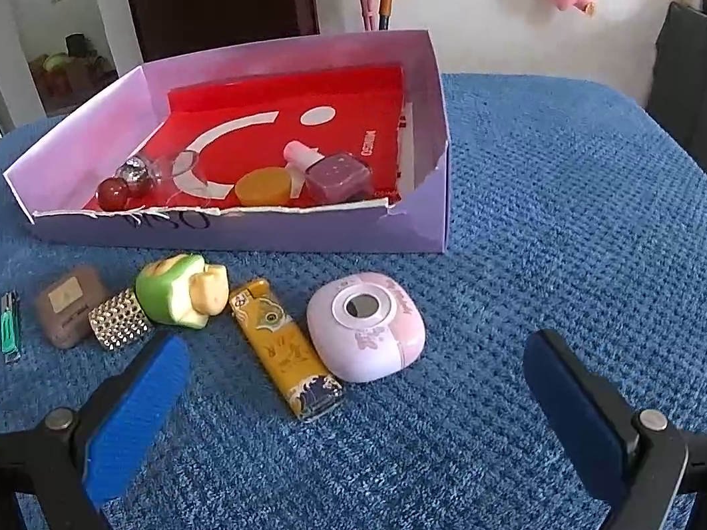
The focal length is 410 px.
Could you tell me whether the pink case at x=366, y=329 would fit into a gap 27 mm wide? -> No.
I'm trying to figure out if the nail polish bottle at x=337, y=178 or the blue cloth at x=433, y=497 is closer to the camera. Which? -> The blue cloth is the nearer one.
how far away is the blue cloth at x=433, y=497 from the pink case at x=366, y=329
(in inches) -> Straight line: 2.9 in.
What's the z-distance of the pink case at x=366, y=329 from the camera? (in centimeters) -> Roughly 15.9 cm from the viewpoint.
